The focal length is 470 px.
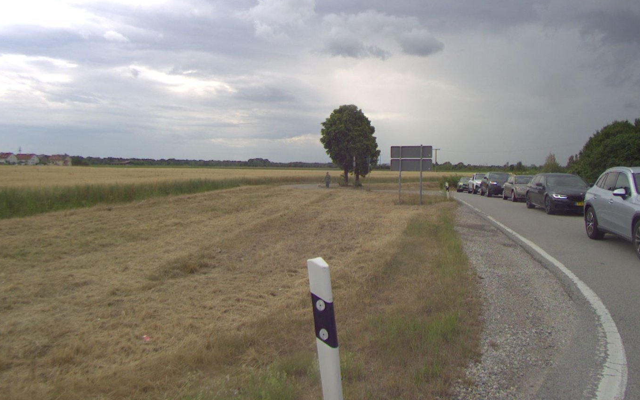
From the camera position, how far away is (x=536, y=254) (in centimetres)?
895

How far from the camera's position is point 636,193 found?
28.4ft

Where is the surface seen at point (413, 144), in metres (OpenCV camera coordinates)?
(4.76, -2.71, 23.56)

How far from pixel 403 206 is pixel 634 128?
44681 mm

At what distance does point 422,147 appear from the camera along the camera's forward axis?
75.7ft

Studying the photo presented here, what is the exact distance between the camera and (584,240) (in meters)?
10.3

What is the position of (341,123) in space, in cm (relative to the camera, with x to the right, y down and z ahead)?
(214, -739, 4615)

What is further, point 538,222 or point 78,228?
point 538,222

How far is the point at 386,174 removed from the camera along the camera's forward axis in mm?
74662

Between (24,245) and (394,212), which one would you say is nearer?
(24,245)

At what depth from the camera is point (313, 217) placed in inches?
628

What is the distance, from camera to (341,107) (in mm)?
48416

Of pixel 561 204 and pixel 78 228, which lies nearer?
pixel 78 228

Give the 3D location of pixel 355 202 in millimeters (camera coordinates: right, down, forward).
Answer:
(1854, 99, 24041)

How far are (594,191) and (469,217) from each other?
16.9ft

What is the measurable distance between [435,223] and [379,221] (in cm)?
190

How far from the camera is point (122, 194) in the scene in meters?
21.9

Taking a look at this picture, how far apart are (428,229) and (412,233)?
55 cm

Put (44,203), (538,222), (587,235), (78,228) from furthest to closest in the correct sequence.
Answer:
(44,203)
(538,222)
(78,228)
(587,235)

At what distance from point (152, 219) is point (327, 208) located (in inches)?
309

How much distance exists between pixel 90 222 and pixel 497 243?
427 inches

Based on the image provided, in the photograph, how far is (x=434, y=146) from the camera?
76.3 feet

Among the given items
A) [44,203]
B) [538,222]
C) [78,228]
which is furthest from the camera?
[44,203]
